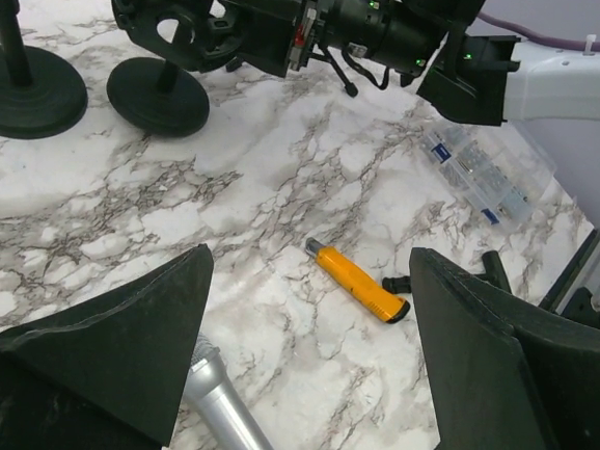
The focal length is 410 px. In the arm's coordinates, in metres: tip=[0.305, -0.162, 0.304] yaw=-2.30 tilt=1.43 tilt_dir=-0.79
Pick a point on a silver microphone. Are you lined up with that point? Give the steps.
Silver microphone: at (209, 394)
Spot straight below the gripper: (205, 366)
Offset right in the image ≈ 0.007 m
Offset up in the image ≈ -0.021 m
Image right, in the arm's axes = (cos(yaw), sin(yaw)) = (cos(-2.30), sin(-2.30)) = (-0.666, -0.746)
Image up, in the arm's axes = (-sin(yaw), cos(yaw)) = (0.746, -0.666)
Move = offset right * image right + offset up * image up = 0.007 * (-0.666, -0.746) + (-0.021) * (0.746, -0.666) = (-0.020, 0.009) m
Goal = tip + move = (0.305, -0.162) + (-0.020, 0.009) = (0.285, -0.153) m
Length of the move = sqrt((-0.020)^2 + 0.009^2) = 0.022 m
Lined up (within 0.02 m)? 0.022 >= 0.02, so no
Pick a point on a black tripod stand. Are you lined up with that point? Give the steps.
Black tripod stand: at (41, 90)
Spot straight below the gripper: (205, 366)
Offset right in the image ≈ -0.201 m
Offset up in the image ≈ 0.251 m
Image right, in the arm's axes = (cos(yaw), sin(yaw)) = (cos(-2.30), sin(-2.30)) = (-0.666, -0.746)
Image up, in the arm's axes = (-sin(yaw), cos(yaw)) = (0.746, -0.666)
Move = offset right * image right + offset up * image up = -0.201 * (-0.666, -0.746) + 0.251 * (0.746, -0.666) = (0.321, -0.017) m
Goal = tip + move = (0.305, -0.162) + (0.321, -0.017) = (0.626, -0.179) m
Length of the move = sqrt(0.321^2 + (-0.017)^2) = 0.321 m
Lined up (within 0.02 m)? 0.321 >= 0.02, so no
